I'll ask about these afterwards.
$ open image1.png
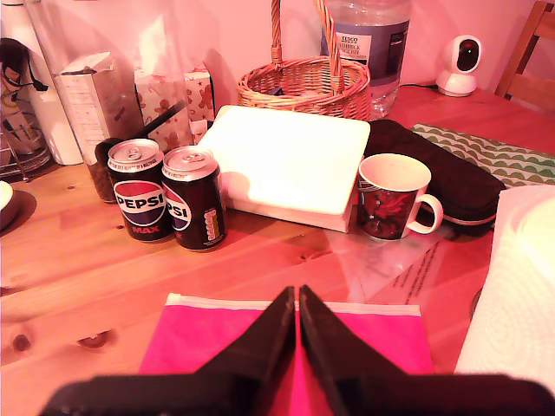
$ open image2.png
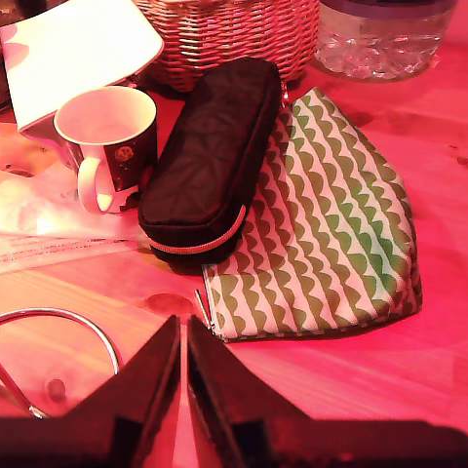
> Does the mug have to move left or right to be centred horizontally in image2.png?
right
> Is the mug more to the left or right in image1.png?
right
